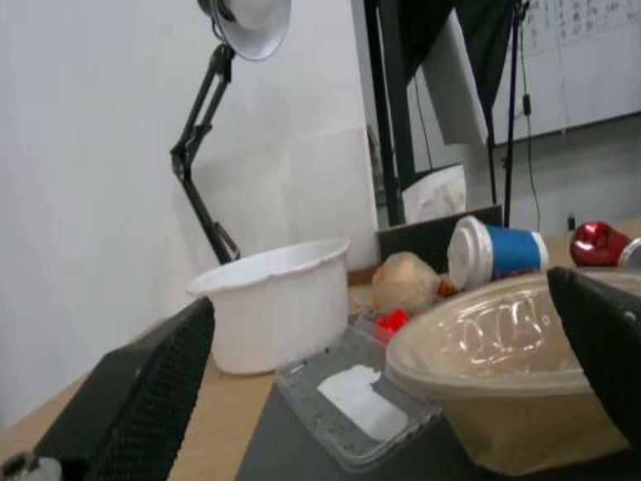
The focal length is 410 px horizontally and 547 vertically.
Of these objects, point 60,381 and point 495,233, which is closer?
point 495,233

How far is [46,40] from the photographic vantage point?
2.892 ft

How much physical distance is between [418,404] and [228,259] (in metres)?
0.477

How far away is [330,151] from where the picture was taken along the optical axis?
0.792 metres

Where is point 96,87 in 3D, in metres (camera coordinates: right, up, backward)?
(-0.464, 0.238, -0.879)

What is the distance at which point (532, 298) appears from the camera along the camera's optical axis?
1.065 feet

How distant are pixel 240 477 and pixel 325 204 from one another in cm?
52.2

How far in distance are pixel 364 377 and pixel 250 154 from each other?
54.1 cm

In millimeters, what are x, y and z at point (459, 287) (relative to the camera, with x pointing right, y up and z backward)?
(192, -49, -544)

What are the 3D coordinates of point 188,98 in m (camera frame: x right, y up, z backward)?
(-0.271, 0.219, -0.863)

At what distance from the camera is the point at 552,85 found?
2.458 m

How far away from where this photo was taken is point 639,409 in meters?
0.080

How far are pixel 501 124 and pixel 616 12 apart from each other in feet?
2.739

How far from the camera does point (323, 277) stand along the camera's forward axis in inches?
19.46

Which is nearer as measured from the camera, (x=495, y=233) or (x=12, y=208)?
(x=495, y=233)

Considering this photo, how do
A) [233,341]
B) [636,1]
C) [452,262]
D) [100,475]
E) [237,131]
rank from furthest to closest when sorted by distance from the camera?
[636,1] → [237,131] → [452,262] → [233,341] → [100,475]

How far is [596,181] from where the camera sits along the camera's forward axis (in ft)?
9.236

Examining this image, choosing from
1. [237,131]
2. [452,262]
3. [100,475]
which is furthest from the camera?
[237,131]

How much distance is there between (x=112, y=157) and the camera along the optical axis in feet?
2.913

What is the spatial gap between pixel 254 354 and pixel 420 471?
0.880 feet

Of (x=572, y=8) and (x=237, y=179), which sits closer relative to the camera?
(x=237, y=179)

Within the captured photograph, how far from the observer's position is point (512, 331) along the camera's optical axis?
0.321 m

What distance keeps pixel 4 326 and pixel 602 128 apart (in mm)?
3365
